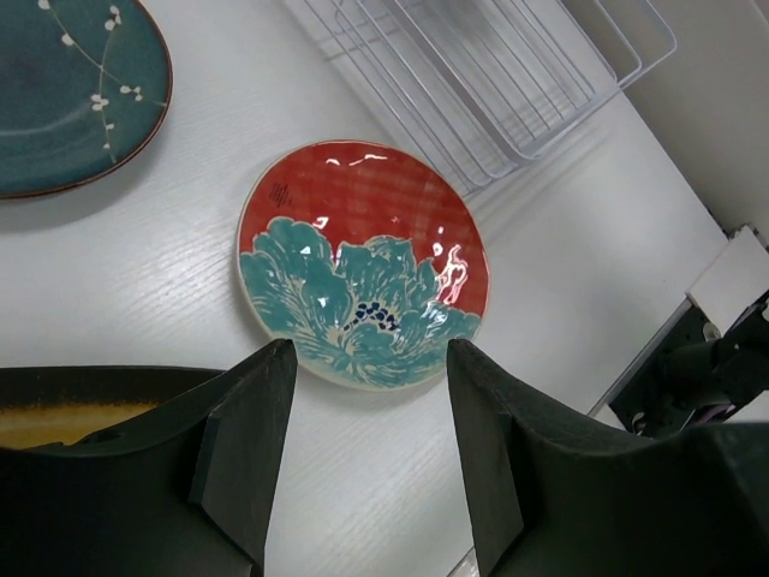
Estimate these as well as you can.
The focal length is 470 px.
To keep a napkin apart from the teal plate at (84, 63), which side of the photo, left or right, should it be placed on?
right

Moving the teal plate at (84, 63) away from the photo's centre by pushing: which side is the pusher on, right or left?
right

